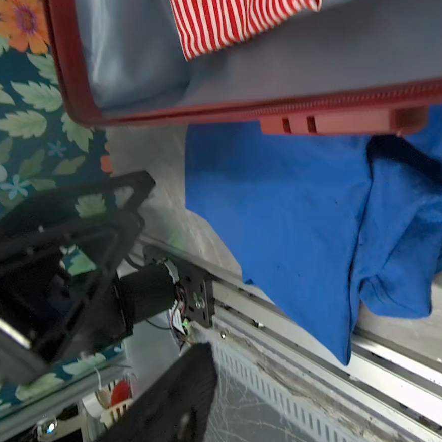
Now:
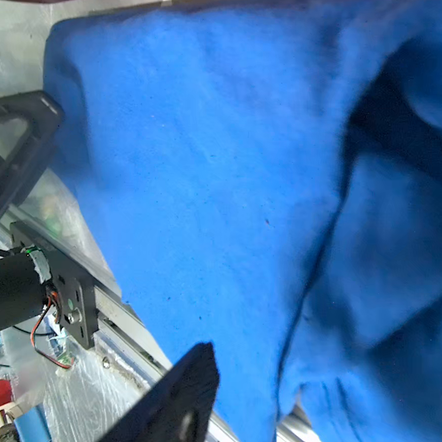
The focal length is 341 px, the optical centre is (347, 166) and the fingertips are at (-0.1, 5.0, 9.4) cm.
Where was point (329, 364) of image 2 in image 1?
[373, 264]
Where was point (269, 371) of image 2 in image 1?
[343, 282]
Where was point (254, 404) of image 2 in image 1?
[335, 309]
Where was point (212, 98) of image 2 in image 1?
[301, 146]
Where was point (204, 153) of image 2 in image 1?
[297, 173]
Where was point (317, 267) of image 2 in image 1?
[363, 217]
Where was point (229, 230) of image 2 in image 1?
[320, 214]
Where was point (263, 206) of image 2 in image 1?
[333, 195]
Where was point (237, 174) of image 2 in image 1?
[317, 180]
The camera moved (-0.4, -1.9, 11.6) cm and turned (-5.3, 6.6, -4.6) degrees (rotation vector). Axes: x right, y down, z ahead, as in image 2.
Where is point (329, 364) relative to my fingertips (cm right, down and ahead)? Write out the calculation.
In image 1: (373, 264)
Lens distortion: small
Corrected for the turn = (373, 264) rotated by (5.3, -6.6, 4.6) degrees = (327, 231)
Parallax in y = 231 − 364 = -133 px
Pixels from centre = 231 − 166 = 65 px
Depth = (focal length × move down − pixels from centre × move ahead) / parallax = (341 × (-1.9) − 65 × 11.6) / (-133) = (-647.9 − 754) / (-133) = -1401.9 / (-133) = 10.5 cm
Right of the camera ≈ -0.6 cm
Down from the camera ≈ 5.7 cm
Offset = (right, down, depth) − fingertips = (-0.6, 5.7, 10.5) − (-0.1, 5.0, 9.4) = (-0.5, 0.7, 1.1) cm
Would closing now pinch that exact spot? maybe
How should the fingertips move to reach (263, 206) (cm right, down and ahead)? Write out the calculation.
In image 1: (333, 195)
Lens distortion: small
Corrected for the turn = (333, 195) rotated by (5.3, -6.6, 4.6) degrees = (292, 161)
Parallax in y = 161 − 206 = -45 px
Pixels from centre = 161 − 166 = -5 px
Depth = (focal length × move down − pixels from centre × move ahead) / parallax = (341 × (-1.9) − (-5) × 11.6) / (-45) = (-647.9 − (-58)) / (-45) = -589.9 / (-45) = 13.1 cm
Right of the camera = (x − centre x) × depth / focal length = (263 − 347) × 13.1 / 341 = -3.2 cm
Down from the camera = (y − centre y) × depth / focal length = (206 − 166) × 13.1 / 341 = 1.5 cm
Offset = (right, down, depth) − fingertips = (-3.2, 1.5, 13.1) − (-0.1, 5.0, 9.4) = (-3.1, -3.5, 3.7) cm
Would closing now pinch that exact spot? no
